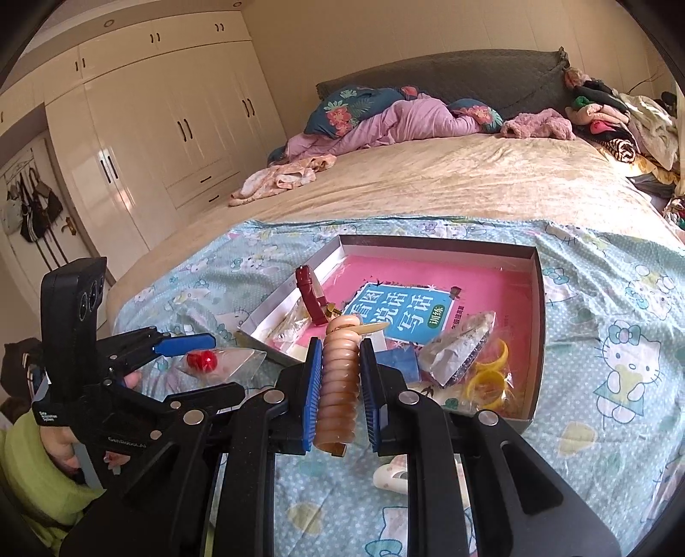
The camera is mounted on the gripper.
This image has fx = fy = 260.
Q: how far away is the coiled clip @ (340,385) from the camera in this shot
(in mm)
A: 106
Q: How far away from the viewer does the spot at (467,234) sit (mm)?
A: 383
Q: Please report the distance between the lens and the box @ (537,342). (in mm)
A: 179
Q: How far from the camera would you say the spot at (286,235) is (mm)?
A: 592
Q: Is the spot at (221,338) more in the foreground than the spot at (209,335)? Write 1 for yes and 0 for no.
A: 0
